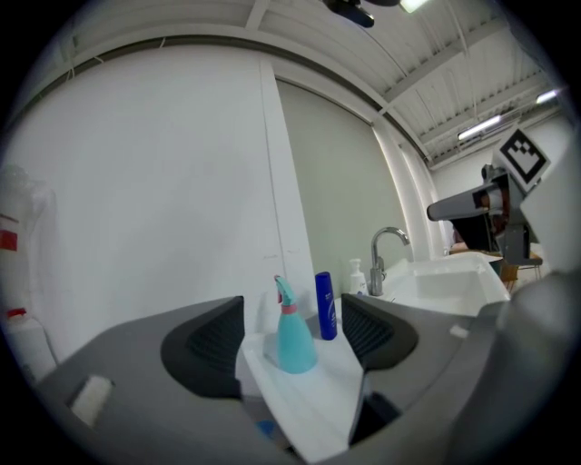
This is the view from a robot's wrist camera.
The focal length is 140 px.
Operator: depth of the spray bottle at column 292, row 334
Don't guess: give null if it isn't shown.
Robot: It's roughly 22.9 cm from the lens.
